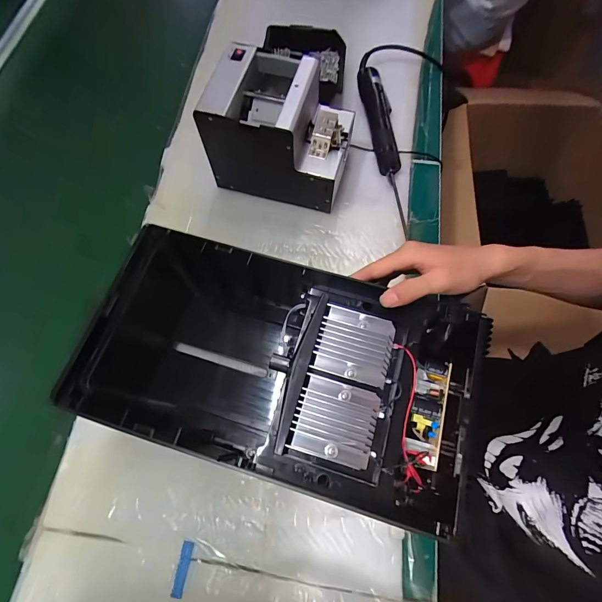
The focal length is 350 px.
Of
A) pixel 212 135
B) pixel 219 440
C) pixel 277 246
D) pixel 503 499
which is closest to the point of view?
pixel 503 499

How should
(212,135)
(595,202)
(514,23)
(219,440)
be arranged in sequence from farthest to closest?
(595,202)
(514,23)
(212,135)
(219,440)

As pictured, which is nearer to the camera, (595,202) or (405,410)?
(405,410)

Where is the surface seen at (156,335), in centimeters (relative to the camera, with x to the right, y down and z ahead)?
(-18.5, 4.5, 44.9)

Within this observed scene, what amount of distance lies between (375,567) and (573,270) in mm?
370

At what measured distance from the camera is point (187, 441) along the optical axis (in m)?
0.387

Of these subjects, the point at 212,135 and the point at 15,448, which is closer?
the point at 212,135

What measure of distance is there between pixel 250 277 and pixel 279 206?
0.145 m

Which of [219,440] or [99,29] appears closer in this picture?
[219,440]

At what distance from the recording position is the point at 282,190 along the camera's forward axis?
0.503 m

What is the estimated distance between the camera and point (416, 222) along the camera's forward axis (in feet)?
1.699

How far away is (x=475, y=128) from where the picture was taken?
107.9 centimetres

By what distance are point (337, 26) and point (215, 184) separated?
623 mm

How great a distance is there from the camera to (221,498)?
1.273 feet

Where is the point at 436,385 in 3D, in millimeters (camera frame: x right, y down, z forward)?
(140, 87, 359)

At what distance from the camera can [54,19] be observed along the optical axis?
1139mm

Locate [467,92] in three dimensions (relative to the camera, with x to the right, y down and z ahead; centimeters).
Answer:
(55.9, -70.1, 117.0)

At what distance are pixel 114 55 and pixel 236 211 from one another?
1.091 meters

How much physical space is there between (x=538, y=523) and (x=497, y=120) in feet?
3.811

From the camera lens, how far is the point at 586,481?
0.247 m

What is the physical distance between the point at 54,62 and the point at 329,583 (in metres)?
1.754

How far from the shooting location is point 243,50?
43.5 centimetres

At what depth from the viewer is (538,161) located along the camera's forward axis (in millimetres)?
1202
